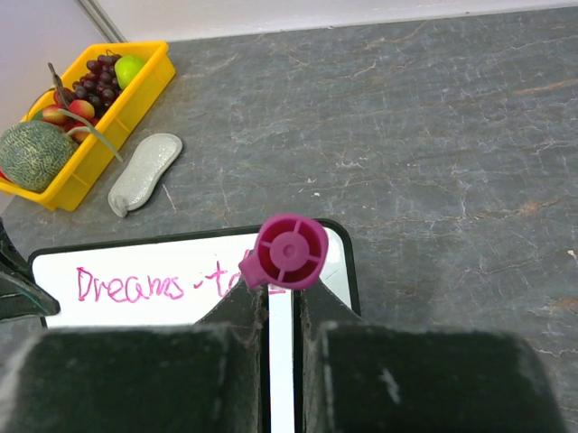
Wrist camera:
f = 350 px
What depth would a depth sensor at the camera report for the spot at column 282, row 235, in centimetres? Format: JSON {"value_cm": 8.0}
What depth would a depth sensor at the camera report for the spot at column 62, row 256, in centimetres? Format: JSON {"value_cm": 31.3}
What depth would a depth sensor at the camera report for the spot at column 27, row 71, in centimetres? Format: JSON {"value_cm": 73.1}
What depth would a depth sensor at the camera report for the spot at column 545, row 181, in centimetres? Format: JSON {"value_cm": 36.3}
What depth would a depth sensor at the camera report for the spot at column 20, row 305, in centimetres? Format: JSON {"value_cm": 32.1}
